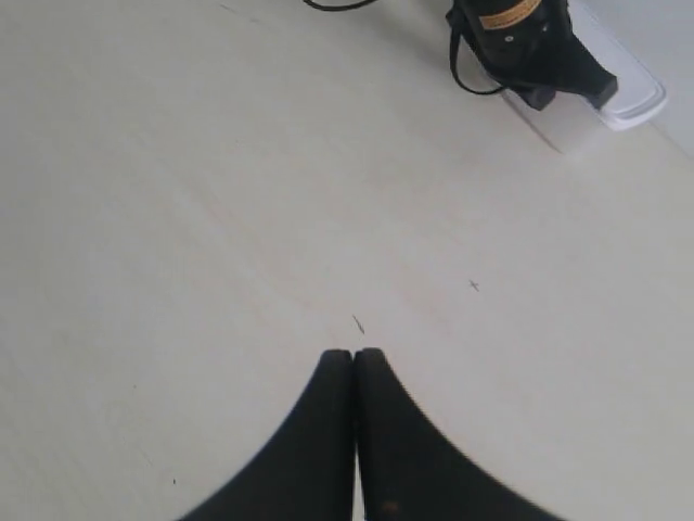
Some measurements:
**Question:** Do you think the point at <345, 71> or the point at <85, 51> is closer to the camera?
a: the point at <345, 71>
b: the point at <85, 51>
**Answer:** b: the point at <85, 51>

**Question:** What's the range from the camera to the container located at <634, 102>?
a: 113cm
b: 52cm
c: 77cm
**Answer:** b: 52cm

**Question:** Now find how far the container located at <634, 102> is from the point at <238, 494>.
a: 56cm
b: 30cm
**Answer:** a: 56cm

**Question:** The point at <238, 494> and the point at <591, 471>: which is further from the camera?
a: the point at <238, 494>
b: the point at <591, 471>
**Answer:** b: the point at <591, 471>

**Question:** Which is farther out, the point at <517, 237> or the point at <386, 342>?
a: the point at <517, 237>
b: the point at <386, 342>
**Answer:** a: the point at <517, 237>

